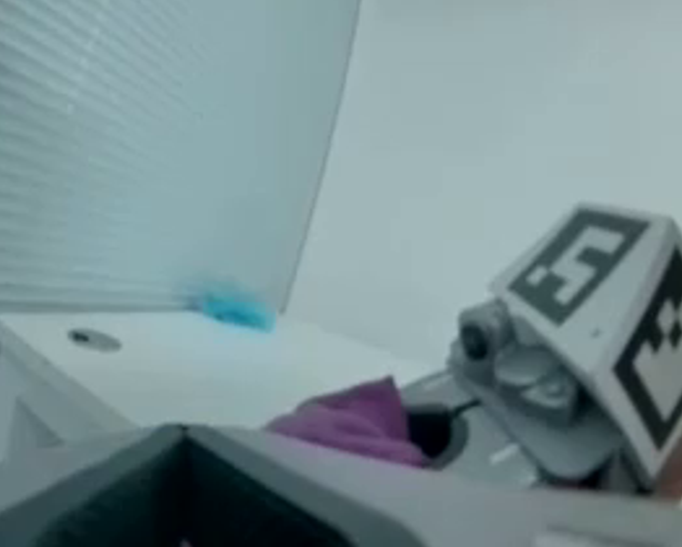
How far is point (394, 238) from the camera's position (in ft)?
4.437

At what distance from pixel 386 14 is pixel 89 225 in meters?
1.474

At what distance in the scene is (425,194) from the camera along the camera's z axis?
135.6 cm

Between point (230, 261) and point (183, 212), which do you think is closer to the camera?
point (183, 212)

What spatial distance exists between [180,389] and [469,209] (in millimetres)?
1177

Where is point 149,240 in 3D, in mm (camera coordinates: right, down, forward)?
(-315, -53, 605)

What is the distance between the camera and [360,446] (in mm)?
163

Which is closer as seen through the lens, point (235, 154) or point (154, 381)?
point (154, 381)

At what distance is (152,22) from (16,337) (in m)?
0.499

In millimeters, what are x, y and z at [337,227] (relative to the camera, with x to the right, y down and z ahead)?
(-10, -151, 1353)

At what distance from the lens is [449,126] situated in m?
1.373

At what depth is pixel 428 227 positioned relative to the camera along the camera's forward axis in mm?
1352

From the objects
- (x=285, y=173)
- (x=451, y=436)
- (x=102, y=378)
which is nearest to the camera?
(x=451, y=436)

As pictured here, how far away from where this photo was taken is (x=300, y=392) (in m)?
0.511

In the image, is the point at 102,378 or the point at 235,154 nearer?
the point at 102,378

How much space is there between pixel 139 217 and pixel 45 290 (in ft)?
0.662

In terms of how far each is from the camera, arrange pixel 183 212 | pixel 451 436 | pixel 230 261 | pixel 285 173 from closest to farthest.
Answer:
pixel 451 436, pixel 183 212, pixel 230 261, pixel 285 173

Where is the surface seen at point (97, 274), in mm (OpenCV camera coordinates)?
(-356, 8, 508)

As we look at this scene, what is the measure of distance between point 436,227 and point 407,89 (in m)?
0.496

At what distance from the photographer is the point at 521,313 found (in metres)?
0.176

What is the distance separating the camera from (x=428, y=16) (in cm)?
144.0

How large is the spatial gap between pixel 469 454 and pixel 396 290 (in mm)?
1192

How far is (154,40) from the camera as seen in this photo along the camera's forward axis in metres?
0.492
